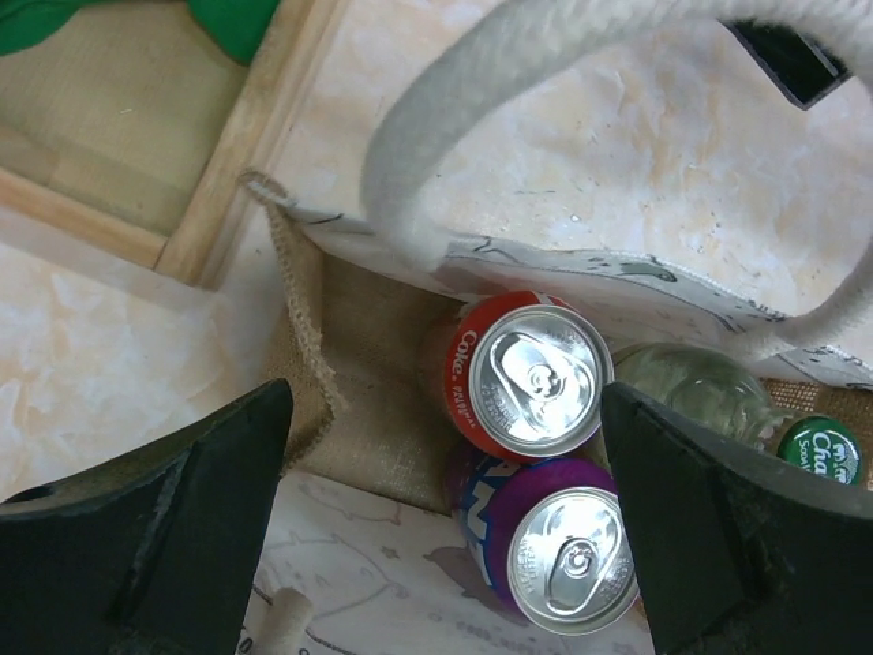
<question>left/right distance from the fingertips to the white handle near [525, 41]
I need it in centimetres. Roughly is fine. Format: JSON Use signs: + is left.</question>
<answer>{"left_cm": -1}</answer>
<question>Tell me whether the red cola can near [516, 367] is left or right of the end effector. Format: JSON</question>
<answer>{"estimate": "right"}</answer>
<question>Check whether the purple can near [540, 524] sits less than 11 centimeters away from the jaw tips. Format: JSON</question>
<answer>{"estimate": true}</answer>
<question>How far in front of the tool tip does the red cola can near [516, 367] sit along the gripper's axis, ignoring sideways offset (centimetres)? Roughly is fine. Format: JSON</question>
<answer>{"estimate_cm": 3}</answer>
